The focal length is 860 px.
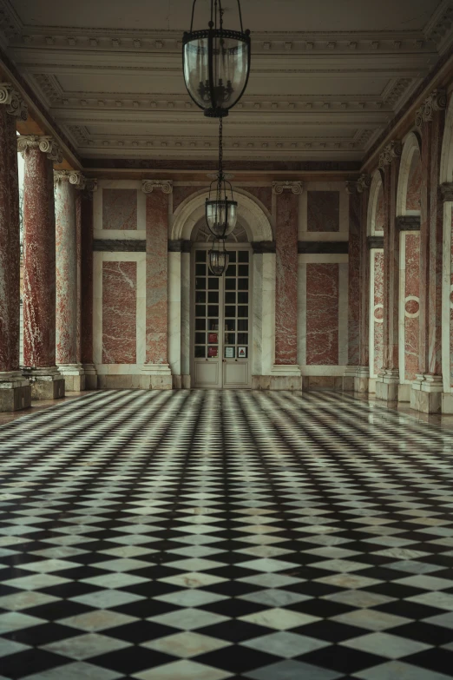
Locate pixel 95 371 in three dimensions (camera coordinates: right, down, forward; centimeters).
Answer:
(-347, 83, 2294)

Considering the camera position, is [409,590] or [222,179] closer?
[409,590]

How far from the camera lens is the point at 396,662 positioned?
3207 millimetres

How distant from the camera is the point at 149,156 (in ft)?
74.5

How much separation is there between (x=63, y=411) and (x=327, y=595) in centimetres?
1165

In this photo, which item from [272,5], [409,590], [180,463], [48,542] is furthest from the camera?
[272,5]

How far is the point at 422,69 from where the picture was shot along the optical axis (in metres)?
15.3

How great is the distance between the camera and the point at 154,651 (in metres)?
3.31

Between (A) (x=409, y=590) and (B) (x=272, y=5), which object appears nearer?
(A) (x=409, y=590)

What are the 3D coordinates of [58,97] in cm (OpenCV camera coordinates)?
(-342, -493, 1758)

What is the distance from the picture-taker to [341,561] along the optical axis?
481 cm

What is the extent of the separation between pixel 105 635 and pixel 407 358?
51.1 feet

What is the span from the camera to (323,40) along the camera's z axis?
1434 cm

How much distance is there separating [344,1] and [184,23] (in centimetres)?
262

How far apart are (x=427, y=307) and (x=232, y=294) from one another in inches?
349

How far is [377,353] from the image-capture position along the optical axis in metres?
21.7

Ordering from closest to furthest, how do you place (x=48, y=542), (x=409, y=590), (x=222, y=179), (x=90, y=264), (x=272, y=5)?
1. (x=409, y=590)
2. (x=48, y=542)
3. (x=272, y=5)
4. (x=222, y=179)
5. (x=90, y=264)

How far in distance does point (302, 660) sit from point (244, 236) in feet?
68.5

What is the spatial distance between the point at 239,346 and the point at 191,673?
2066 centimetres

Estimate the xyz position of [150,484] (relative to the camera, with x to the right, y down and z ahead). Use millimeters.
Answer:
(-660, 1252, 7508)

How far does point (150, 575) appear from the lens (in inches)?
176

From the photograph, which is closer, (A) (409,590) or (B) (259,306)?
(A) (409,590)

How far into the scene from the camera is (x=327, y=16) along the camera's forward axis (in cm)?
1343
